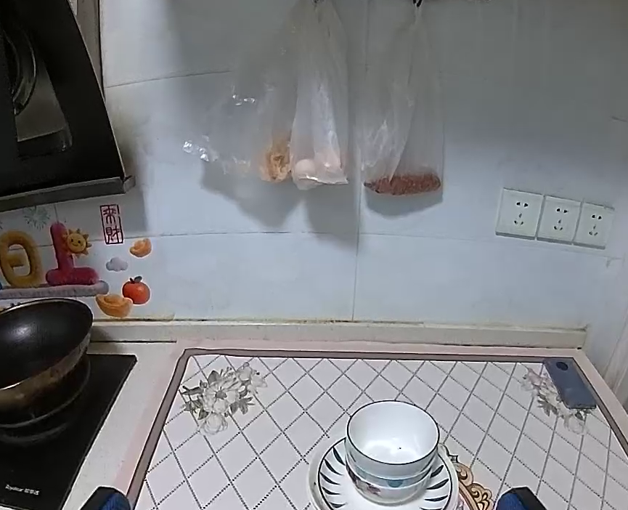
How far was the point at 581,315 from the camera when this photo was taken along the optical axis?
35.40 inches

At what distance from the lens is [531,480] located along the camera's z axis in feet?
1.85

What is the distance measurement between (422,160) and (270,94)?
0.28 metres

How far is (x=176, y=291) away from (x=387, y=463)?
590 mm

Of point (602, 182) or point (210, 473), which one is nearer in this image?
point (210, 473)

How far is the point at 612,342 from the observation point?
0.87 m

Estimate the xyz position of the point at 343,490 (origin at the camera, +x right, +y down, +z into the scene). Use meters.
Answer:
(0.040, 0.308, 0.527)

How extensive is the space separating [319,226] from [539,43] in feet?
1.80

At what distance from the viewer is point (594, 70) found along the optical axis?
26.82 inches

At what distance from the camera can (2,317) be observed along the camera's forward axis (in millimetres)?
751

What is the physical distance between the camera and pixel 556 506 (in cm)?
51.4

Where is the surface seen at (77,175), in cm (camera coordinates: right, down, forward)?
(-40.6, -15.9, 69.5)

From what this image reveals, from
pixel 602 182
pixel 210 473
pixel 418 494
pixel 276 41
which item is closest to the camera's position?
pixel 418 494

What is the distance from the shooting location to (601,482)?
0.55 meters

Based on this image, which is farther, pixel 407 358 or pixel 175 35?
pixel 407 358

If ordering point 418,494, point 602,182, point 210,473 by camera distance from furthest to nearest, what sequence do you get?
1. point 602,182
2. point 210,473
3. point 418,494

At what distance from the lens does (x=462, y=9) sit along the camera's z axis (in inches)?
25.90

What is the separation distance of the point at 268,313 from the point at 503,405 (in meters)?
0.50

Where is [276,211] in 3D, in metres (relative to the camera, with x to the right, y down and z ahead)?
(-0.067, -0.081, 0.818)

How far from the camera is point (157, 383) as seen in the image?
2.556 feet

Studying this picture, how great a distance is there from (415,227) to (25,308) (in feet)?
2.60

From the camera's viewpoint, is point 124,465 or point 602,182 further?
point 602,182

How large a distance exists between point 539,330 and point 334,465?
24.15 inches
